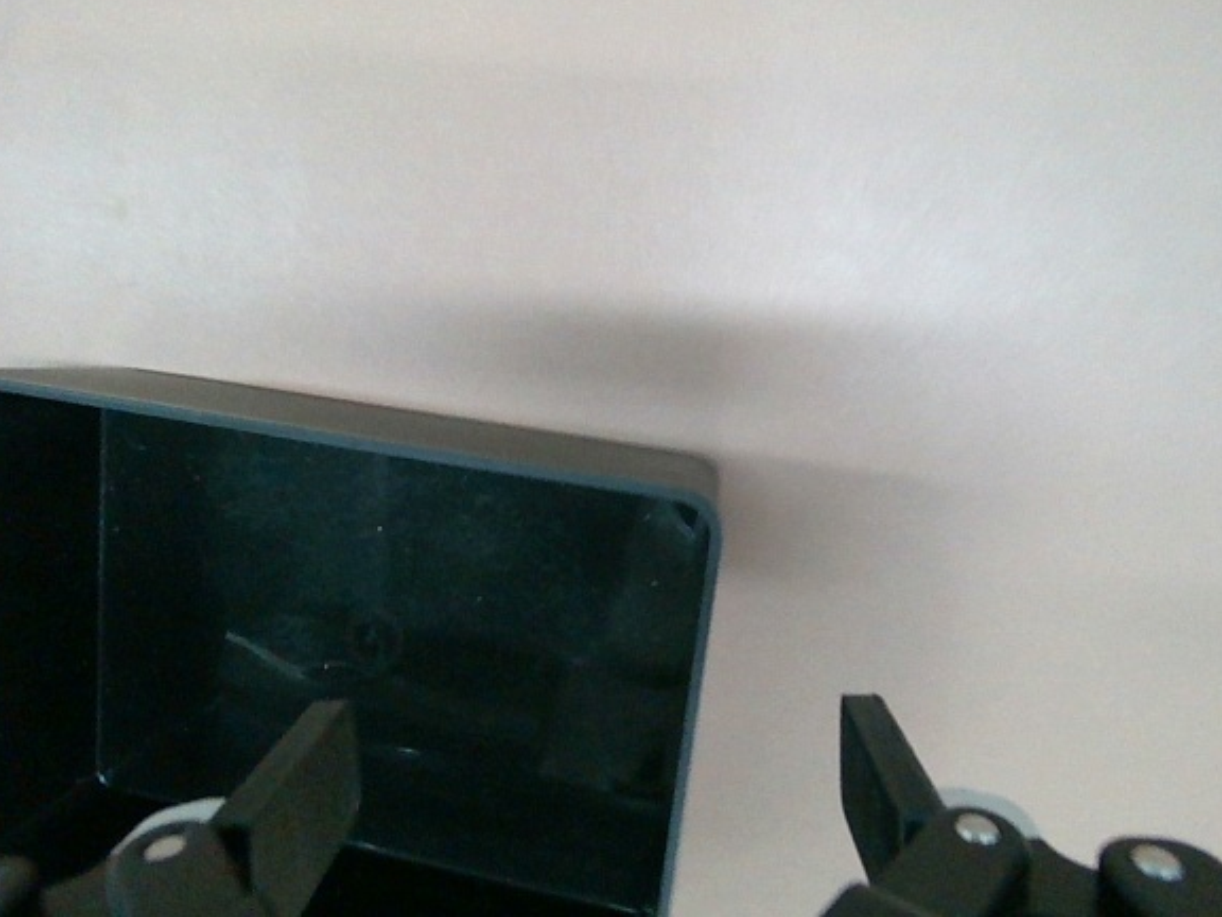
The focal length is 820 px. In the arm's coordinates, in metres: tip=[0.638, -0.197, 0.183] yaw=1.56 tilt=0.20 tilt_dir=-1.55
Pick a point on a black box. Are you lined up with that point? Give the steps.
Black box: at (204, 557)
Spot straight below the gripper: (713, 495)
Offset right in the image ≈ -0.248 m
Offset up in the image ≈ -0.039 m
Image right, in the arm's axes = (cos(yaw), sin(yaw)) = (cos(1.56), sin(1.56)) = (0.011, 1.000)
Image up, in the arm's axes = (-sin(yaw), cos(yaw)) = (-1.000, 0.011)
Move = offset right × image right + offset up × image up = -0.248 × (0.011, 1.000) + (-0.039) × (-1.000, 0.011) = (0.036, -0.248) m
Target = tip + move = (0.638, -0.197) + (0.036, -0.248) = (0.674, -0.445) m
Distance to move = √(0.036² + (-0.248)²) = 0.251 m
Lined up (within 0.02 m)? 0.251 ≥ 0.02, so no
